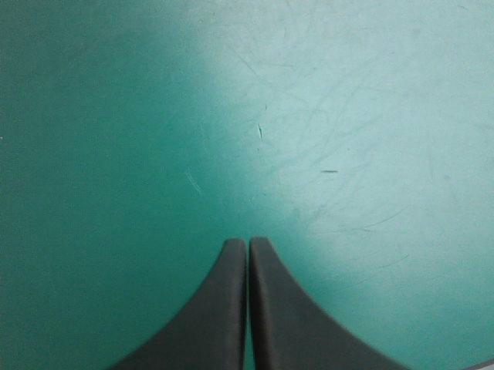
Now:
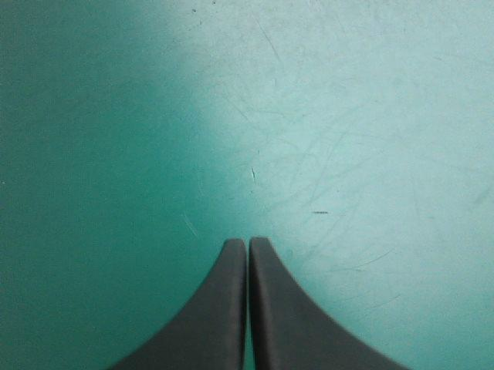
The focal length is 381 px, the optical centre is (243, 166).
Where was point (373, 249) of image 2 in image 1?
[383, 209]
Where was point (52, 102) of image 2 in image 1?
[48, 53]
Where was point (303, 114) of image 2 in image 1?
[314, 67]
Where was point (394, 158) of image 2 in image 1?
[410, 114]
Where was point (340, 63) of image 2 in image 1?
[356, 11]
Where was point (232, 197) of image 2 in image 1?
[238, 155]
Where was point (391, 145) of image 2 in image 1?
[407, 100]
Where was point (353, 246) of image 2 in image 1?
[362, 205]
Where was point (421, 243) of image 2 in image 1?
[434, 203]
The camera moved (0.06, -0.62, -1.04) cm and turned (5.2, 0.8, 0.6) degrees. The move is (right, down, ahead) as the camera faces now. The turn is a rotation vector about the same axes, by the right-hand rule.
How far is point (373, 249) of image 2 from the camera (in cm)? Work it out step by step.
In image 1: (383, 209)
Lens distortion: small
Corrected for the turn = (383, 209) rotated by (-5.2, -0.8, -0.6) degrees = (380, 243)
Disparity in x = 380 - 373 = 7 px, too small to triangulate
Estimated depth ~ 23.9 cm
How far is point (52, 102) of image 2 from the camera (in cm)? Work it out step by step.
In image 1: (48, 53)
Lens distortion: small
Corrected for the turn = (48, 53) rotated by (-5.2, -0.8, -0.6) degrees = (45, 91)
Disparity in y = 91 - 102 = -11 px
Pixels from centre = 91 - 166 = -75 px
Depth = (focal length * move down - pixels from centre * move ahead) / disparity = (381 * (-0.62) - (-75) * (-1.04)) / (-11) = (-236.22 - 78) / (-11) = -314.22 / (-11) = 28.6 cm
